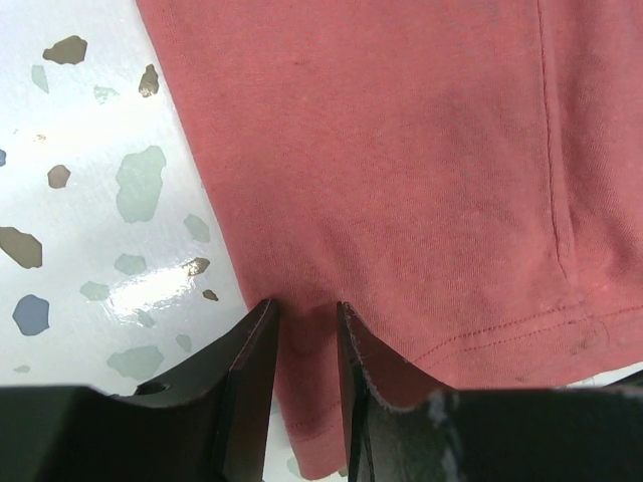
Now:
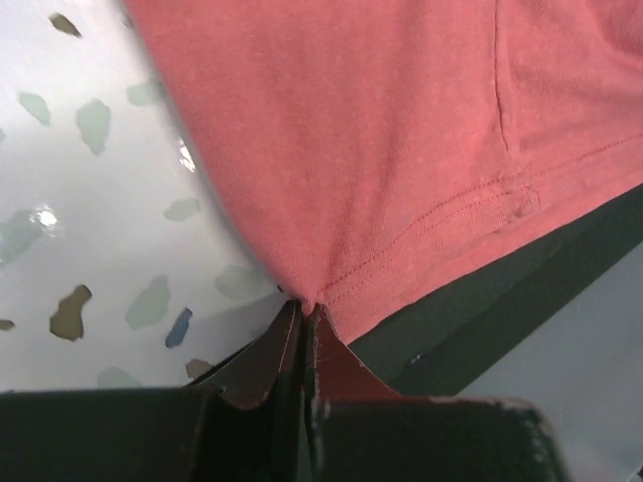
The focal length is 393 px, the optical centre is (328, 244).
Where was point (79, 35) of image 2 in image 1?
[217, 300]
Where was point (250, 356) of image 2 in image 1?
on the gripper
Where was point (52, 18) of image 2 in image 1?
[204, 292]
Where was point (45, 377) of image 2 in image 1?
out of view
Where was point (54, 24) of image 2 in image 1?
[204, 295]
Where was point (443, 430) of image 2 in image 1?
on the gripper
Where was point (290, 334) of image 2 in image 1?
on the gripper
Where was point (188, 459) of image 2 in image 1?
on the gripper
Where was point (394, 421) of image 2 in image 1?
on the gripper
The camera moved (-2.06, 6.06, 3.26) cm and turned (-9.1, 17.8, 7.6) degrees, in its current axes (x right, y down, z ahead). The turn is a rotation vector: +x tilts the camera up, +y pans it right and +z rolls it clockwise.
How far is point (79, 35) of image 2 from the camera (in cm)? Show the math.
Match in image 1: (217, 300)
Lens distortion: small
Without the rotation = (217, 300) rotated by (9.1, -17.8, -7.6) degrees = (76, 265)
Shift in y = 265 - 35 = 230 px
Pixels from centre = 265 - 244 = 21 px
Depth = (focal length · move down - pixels from centre · move ahead) / shift = (393 · 6.06 - 21 · 3.26) / 230 = (2381.58 - 68.46) / 230 = 2313.12 / 230 = 10.1 cm
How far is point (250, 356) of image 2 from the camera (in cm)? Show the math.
Match in image 1: it moves with the camera, so can't triangulate
Depth ≈ 9.0 cm
